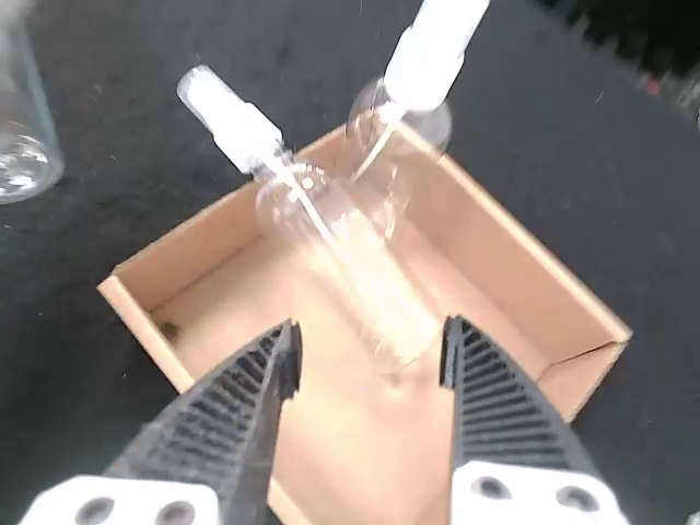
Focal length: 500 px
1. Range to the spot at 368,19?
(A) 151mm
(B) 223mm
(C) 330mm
C
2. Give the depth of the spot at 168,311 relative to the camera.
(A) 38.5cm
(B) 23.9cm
B
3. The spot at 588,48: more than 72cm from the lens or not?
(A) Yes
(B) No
B
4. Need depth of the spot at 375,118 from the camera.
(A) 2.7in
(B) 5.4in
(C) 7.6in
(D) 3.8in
C
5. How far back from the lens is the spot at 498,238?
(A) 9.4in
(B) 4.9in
A
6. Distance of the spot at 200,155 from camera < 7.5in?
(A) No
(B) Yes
A
